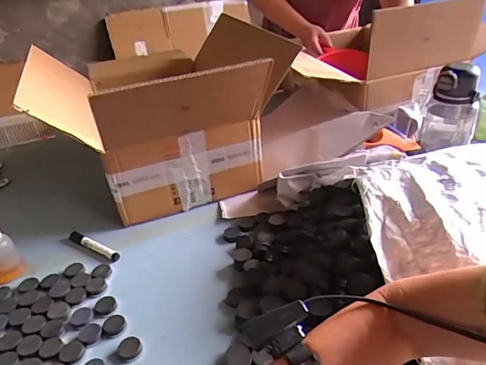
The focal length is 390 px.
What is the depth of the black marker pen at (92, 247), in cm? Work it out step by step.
Opposite edges: (70, 233), (119, 259)
Physical span parallel to the image plane ≈ 10.7 cm
Span in the image = √((119 − 70)² + (259 − 233)²) = 55 px
Depth = focal length × physical span ÷ span in the image = 390 × 10.7 ÷ 55 = 75.9 cm
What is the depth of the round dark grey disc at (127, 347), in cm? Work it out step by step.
Opposite edges: (116, 349), (142, 349)
Physical span parallel to the image plane ≈ 3.7 cm
Span in the image = 142 − 116 = 26 px
Depth = focal length × physical span ÷ span in the image = 390 × 3.7 ÷ 26 = 55.5 cm
